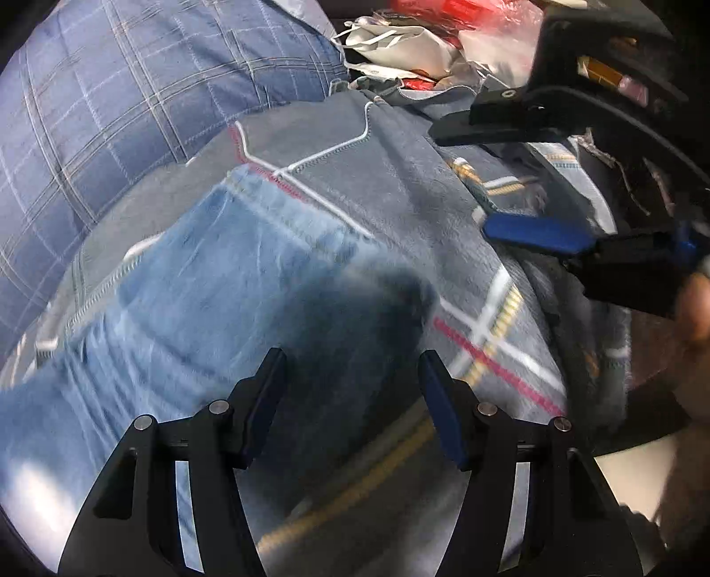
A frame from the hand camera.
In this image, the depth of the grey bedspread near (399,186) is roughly 198 millimeters.
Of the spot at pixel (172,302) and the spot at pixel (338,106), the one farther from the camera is the spot at pixel (338,106).
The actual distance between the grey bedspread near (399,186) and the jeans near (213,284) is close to 149 millimeters.
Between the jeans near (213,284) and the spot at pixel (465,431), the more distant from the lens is the jeans near (213,284).
